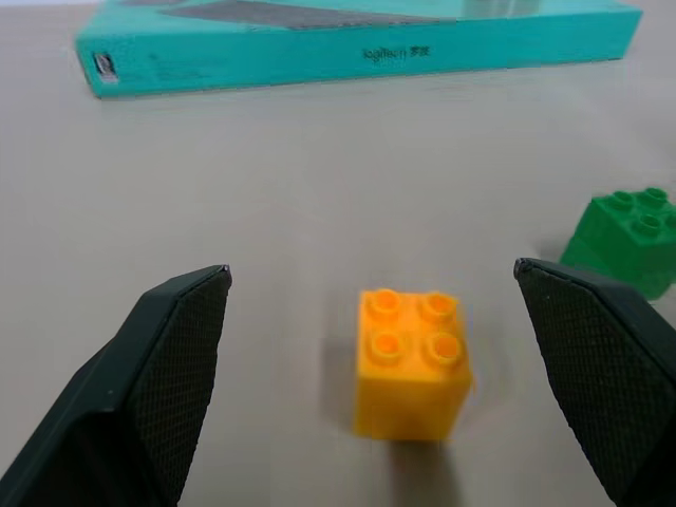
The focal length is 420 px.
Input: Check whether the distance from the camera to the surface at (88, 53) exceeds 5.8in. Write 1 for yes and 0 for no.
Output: 1
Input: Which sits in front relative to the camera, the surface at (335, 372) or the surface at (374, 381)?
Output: The surface at (374, 381).
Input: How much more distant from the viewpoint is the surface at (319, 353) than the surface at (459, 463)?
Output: Roughly 0.9in.
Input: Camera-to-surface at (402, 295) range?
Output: Roughly 4.5in.
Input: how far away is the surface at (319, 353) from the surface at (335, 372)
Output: Roughly 0.3in.
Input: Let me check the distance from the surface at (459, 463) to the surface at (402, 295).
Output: Roughly 1.9in.
